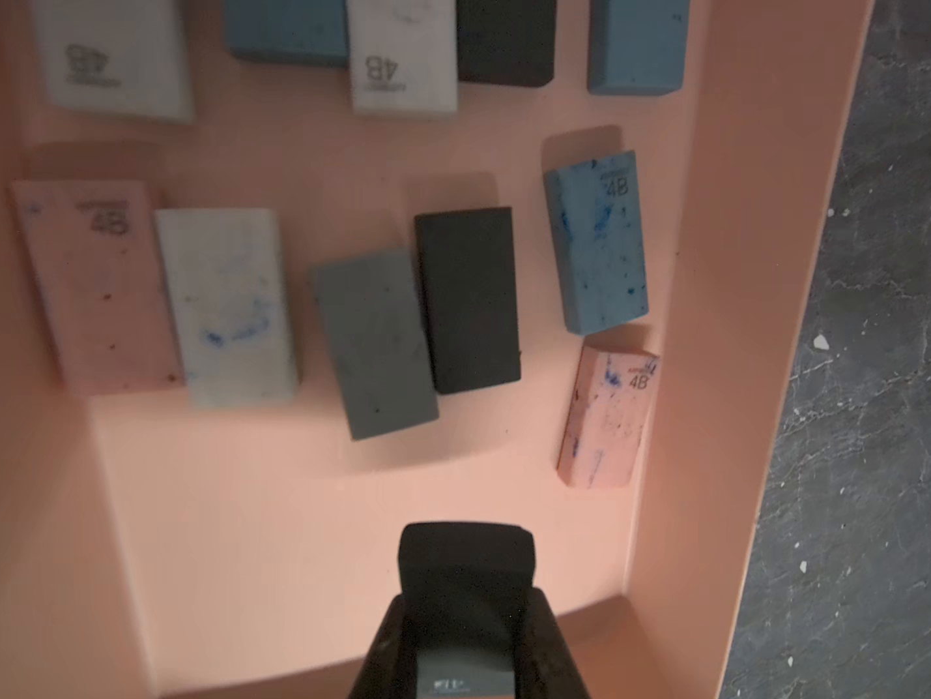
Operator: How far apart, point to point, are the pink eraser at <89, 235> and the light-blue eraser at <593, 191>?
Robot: It's about 116mm.
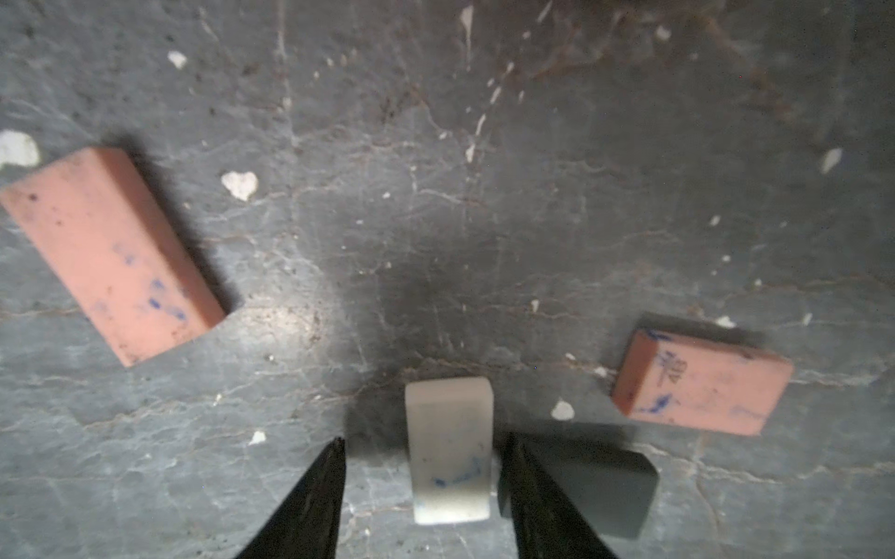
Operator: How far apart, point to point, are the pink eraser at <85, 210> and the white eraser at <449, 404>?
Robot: It's about 97mm.
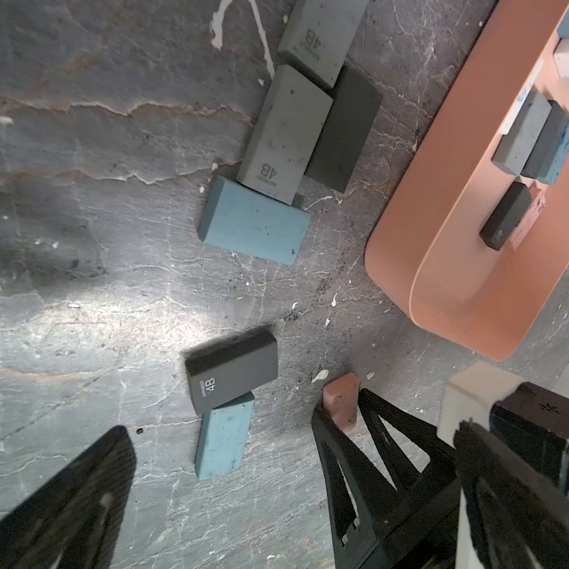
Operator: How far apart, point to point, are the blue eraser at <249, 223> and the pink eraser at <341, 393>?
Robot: It's about 135mm.
